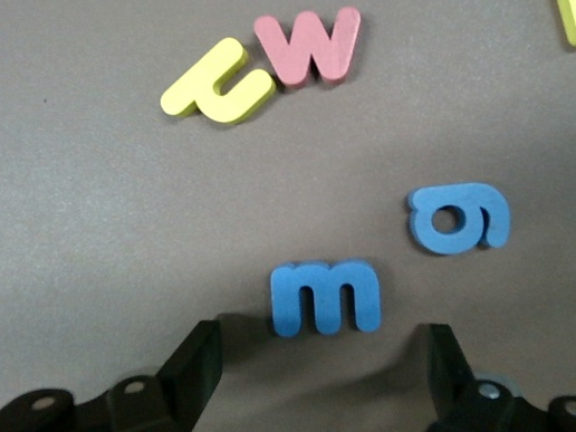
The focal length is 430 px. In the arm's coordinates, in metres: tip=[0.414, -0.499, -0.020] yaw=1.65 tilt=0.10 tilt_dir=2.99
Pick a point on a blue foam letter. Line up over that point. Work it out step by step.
Blue foam letter: pixel (483, 210)
Going straight down, the gripper lands at: (324, 351)
Gap right in the image ≈ 0.056 m
Gap up in the image ≈ 0.053 m
Image right, in the arm's axes = (cos(yaw), sin(yaw)) = (cos(1.65), sin(1.65)) = (-0.079, 0.997)
Image up, in the arm's axes = (-sin(yaw), cos(yaw)) = (-0.997, -0.079)
Move = gap right × image right + gap up × image up = 0.056 × (-0.079, 0.997) + 0.053 × (-0.997, -0.079) = (-0.057, 0.052) m
Target = tip + move = (0.414, -0.499) + (-0.057, 0.052) = (0.357, -0.447) m
Length of the move = √((-0.057)² + 0.052²) = 0.077 m
Lined up already (within 0.02 m)? 0.077 ≥ 0.02, so no
